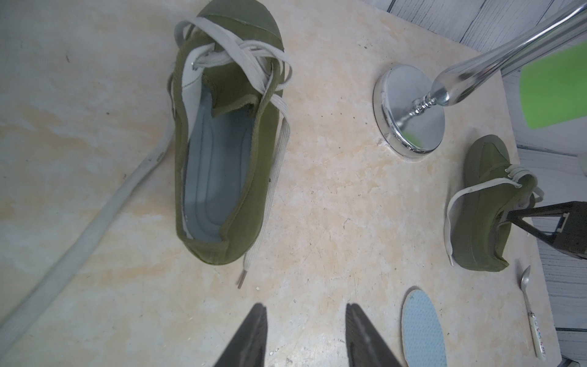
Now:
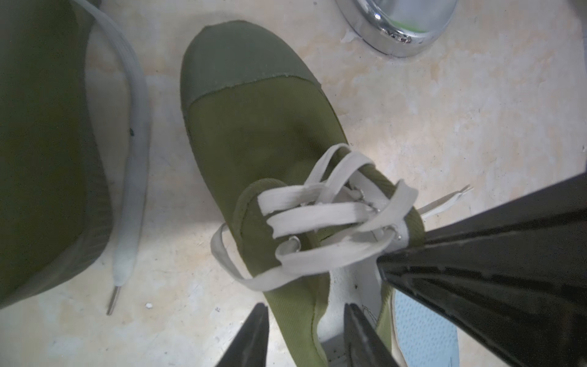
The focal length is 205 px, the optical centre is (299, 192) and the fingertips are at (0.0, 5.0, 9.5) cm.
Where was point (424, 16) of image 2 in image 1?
[424, 138]
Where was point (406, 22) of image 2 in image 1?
[412, 140]
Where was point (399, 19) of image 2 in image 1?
[408, 136]
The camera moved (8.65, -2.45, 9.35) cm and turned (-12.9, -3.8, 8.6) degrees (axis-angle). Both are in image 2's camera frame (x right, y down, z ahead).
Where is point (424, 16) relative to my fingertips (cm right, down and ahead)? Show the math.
Same point in image 1: (424, 138)
Lens distortion: small, but non-square pixels can throw off triangulation
Depth ≈ 19.4 cm
Right of the camera ≈ 11.9 cm
Down from the camera ≈ -15.6 cm
Offset = (right, down, depth) - fingertips = (11.9, -15.6, 19.4) - (0.0, 5.0, 9.5) = (11.9, -20.6, 9.9) cm
Between the fingers? no
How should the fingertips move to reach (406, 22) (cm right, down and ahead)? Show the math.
Same point in image 1: (412, 140)
Lens distortion: small, but non-square pixels can throw off triangulation
Depth ≈ 18.7 cm
Right of the camera ≈ 9.8 cm
Down from the camera ≈ -14.5 cm
Offset = (right, down, depth) - fingertips = (9.8, -14.5, 18.7) - (0.0, 5.0, 9.5) = (9.8, -19.5, 9.2) cm
Between the fingers? no
